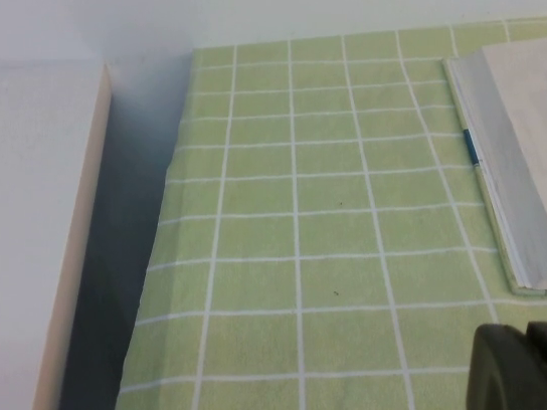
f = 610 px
distance camera to the spot at pixel (25, 122): 49.9 centimeters
distance from the spot at pixel (345, 226) to the spot at pixel (25, 122): 29.1 centimeters
estimated depth of the spot at pixel (237, 69): 53.9 centimeters
